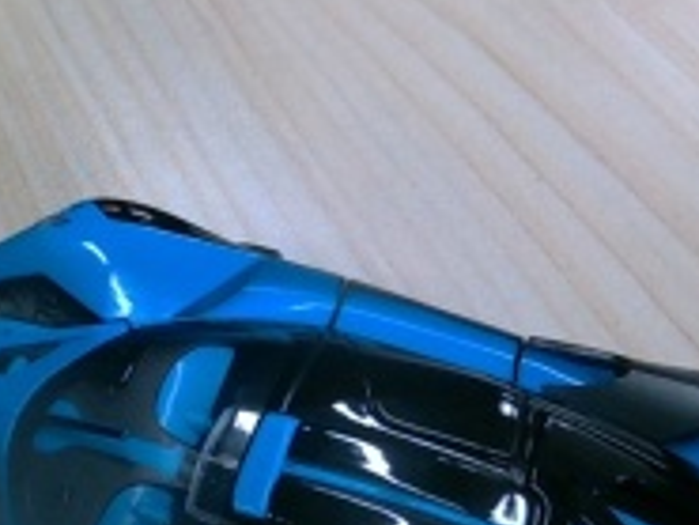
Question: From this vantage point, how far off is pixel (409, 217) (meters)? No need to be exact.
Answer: 0.15 m

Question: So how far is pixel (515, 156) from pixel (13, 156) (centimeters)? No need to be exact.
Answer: 9 cm

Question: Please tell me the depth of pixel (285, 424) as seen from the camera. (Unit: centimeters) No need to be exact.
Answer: 9 cm

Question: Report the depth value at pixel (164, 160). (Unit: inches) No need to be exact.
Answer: 6 in

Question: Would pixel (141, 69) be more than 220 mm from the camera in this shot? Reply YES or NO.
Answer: NO

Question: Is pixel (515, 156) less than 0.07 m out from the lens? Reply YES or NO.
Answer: NO

